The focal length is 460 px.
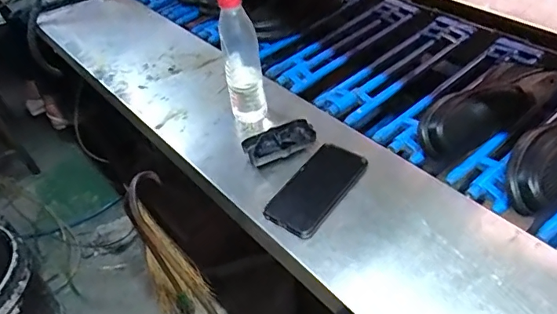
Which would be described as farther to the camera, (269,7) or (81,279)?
(81,279)

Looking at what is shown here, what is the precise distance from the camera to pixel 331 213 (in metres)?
0.629

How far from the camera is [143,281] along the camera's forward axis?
1447 millimetres

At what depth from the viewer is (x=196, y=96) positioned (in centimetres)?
87.1

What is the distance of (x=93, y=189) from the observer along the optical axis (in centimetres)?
185.1

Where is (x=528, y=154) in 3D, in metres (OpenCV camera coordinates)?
(0.355, -0.004, 0.659)

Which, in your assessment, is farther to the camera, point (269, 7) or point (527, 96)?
point (269, 7)

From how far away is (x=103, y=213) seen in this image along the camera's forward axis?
165.9 centimetres

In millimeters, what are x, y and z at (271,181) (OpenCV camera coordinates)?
(-10, 37, 687)

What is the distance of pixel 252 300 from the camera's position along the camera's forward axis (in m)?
1.511

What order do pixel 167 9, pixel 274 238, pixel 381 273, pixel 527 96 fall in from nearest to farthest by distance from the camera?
pixel 381 273 → pixel 274 238 → pixel 527 96 → pixel 167 9

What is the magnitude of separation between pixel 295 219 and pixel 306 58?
0.476 m

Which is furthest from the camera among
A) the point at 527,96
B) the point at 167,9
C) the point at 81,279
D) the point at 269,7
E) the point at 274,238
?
the point at 81,279

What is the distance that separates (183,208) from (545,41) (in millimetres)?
1139

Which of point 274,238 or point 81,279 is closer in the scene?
point 274,238

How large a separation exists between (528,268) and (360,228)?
20.1 centimetres

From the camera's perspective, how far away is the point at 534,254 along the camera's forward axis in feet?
1.844

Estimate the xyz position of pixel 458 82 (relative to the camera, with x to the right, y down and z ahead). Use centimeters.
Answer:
(34.2, -14.1, 88.1)

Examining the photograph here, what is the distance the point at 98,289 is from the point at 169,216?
0.305 meters

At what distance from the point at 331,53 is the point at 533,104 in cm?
42.4

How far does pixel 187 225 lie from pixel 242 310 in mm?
331

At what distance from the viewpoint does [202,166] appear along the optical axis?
0.741 m

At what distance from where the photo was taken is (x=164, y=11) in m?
1.285
